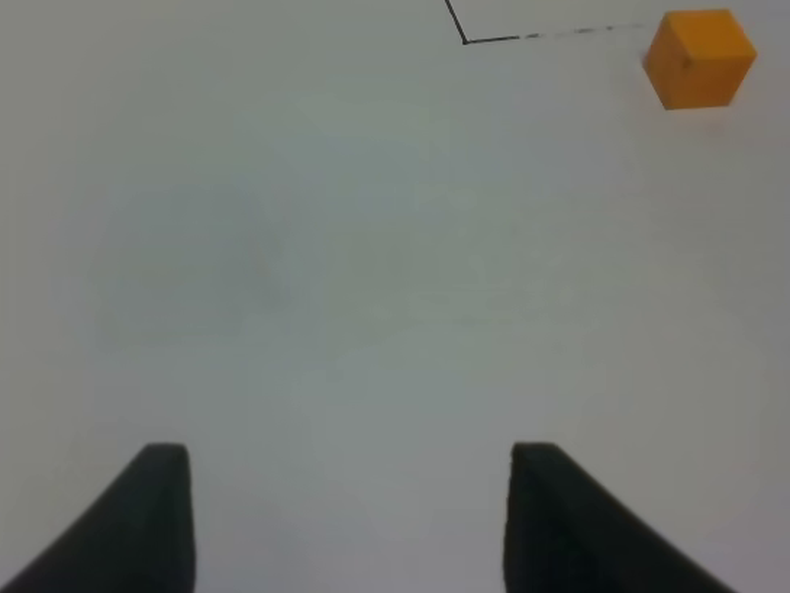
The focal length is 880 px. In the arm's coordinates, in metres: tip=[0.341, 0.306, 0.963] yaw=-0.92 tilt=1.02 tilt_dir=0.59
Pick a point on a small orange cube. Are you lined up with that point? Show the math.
Small orange cube: pixel (700, 57)
Spot straight below the gripper: below the picture
Error right in the picture ≈ 0.224 m
Error up in the picture ≈ 0.327 m
Picture right, in the arm's axes = (cos(yaw), sin(yaw)) = (cos(-0.92), sin(-0.92)) = (0.606, -0.796)
Picture up, in the arm's axes = (-sin(yaw), cos(yaw)) = (0.796, 0.606)
Move = error right * picture right + error up * picture up = 0.224 * (0.606, -0.796) + 0.327 * (0.796, 0.606) = (0.396, 0.020) m
Goal = tip + move = (0.341, 0.306) + (0.396, 0.020) = (0.737, 0.326) m
Length of the move = sqrt(0.396^2 + 0.020^2) = 0.397 m
Lined up (within 0.02 m)? 0.397 >= 0.02, so no
